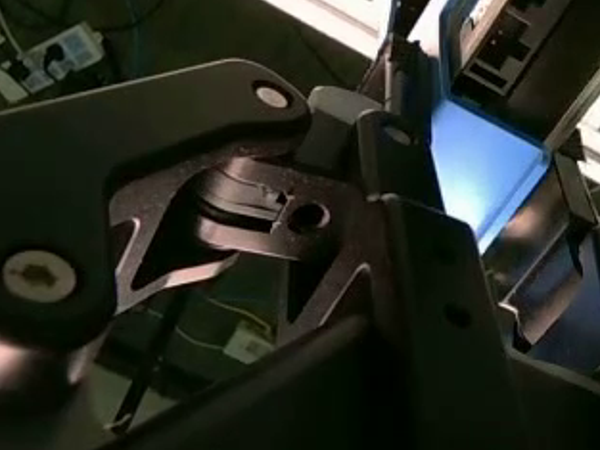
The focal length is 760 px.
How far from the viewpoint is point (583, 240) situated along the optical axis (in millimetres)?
121

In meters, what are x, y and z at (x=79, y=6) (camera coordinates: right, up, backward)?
(-0.404, 0.407, -1.457)

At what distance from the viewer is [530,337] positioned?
12.4 centimetres

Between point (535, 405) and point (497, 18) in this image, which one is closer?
point (535, 405)

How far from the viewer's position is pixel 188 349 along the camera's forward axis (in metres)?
1.889

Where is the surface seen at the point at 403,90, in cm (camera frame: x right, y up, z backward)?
(1.9, 2.4, -13.4)

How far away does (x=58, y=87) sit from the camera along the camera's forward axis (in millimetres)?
1537

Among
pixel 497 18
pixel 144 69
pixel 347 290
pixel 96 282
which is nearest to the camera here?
pixel 96 282

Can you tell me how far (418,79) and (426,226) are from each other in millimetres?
54

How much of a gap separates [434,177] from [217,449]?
0.056m

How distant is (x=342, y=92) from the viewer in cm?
13.1

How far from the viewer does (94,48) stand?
148.0 centimetres

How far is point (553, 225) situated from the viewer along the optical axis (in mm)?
126

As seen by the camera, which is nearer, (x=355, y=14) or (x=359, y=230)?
(x=359, y=230)

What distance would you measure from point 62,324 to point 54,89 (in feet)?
5.127

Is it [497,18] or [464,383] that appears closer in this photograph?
[464,383]

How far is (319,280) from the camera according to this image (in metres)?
0.114

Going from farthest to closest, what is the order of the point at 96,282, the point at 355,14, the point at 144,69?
the point at 144,69
the point at 355,14
the point at 96,282

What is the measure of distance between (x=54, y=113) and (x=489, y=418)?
57 millimetres

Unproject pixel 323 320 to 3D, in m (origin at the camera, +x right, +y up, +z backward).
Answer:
(0.003, -0.013, -0.102)

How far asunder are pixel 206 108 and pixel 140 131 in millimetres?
12

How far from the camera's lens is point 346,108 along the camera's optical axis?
0.126 metres
